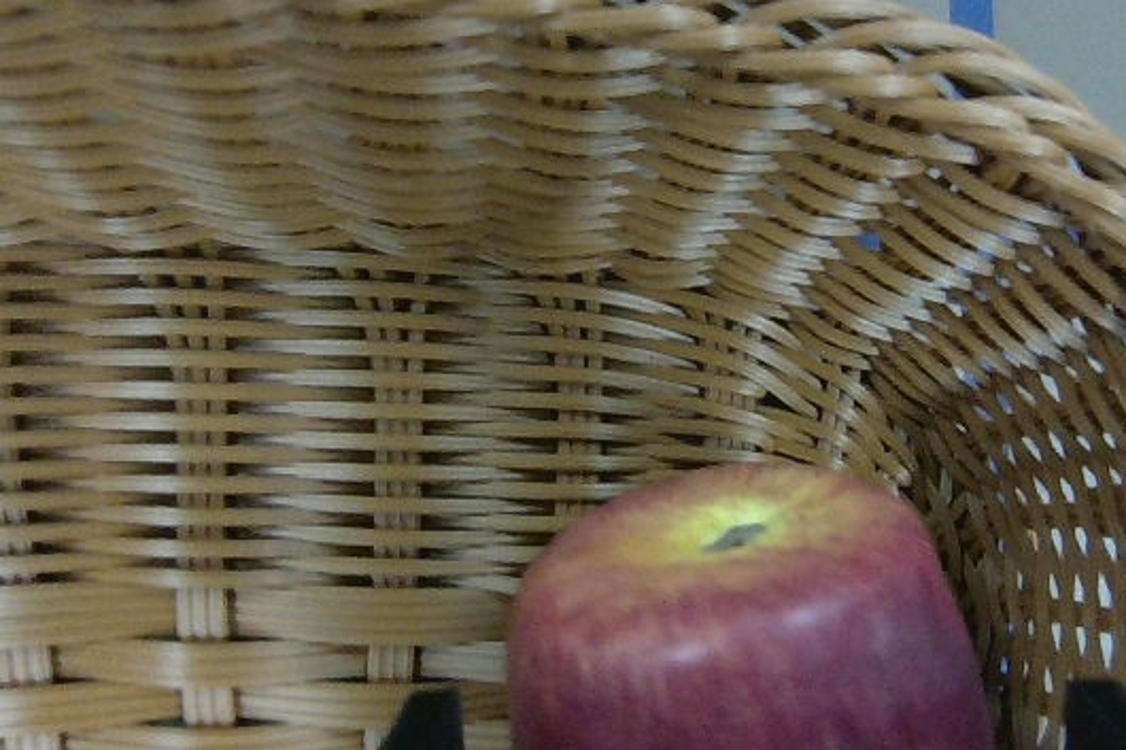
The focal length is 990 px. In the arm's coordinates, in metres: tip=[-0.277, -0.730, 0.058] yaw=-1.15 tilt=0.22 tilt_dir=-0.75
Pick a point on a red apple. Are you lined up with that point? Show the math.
Red apple: pixel (742, 657)
Where the gripper would land: (756, 706)
Offset right in the picture ~ -0.007 m
Offset up in the picture ~ 0.014 m
Picture right, in the arm's axes = (cos(yaw), sin(yaw)) = (cos(-1.15), sin(-1.15)) = (0.408, -0.913)
Picture up, in the arm's axes = (-sin(yaw), cos(yaw)) = (0.913, 0.408)
Move = offset right * picture right + offset up * picture up = -0.007 * (0.408, -0.913) + 0.014 * (0.913, 0.408) = (0.010, 0.012) m
New position = tip + move = (-0.277, -0.730) + (0.010, 0.012) = (-0.267, -0.718) m
Distance to move = sqrt(0.010**2 + 0.012**2) = 0.016 m
Lined up (within 0.02 m)? 0.016 < 0.02, so yes
